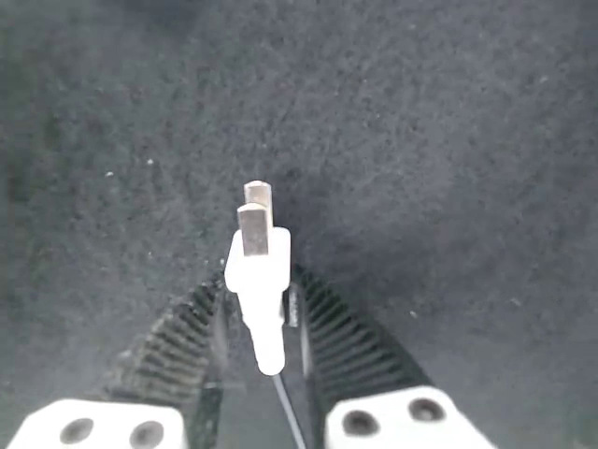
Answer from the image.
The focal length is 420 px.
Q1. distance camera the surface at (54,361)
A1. 0.138 m

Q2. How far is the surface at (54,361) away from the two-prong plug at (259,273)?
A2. 0.085 m

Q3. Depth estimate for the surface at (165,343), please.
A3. 0.092 m

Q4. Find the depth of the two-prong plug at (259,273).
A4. 0.103 m

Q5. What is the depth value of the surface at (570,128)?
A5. 0.107 m

